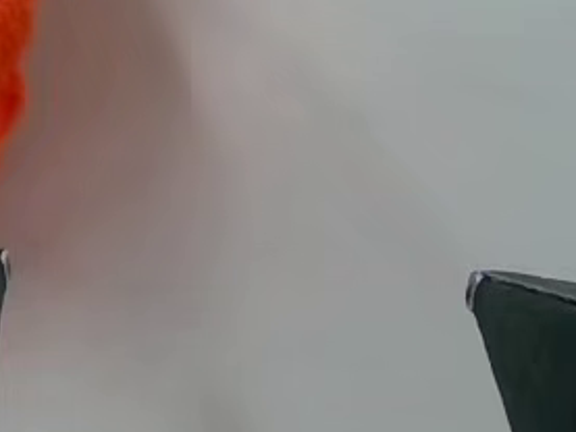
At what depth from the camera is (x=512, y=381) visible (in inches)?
3.80

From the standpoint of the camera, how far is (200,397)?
0.571 ft

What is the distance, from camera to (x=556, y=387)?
0.282 feet

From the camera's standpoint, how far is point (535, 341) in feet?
0.30

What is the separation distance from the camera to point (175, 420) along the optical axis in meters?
0.17
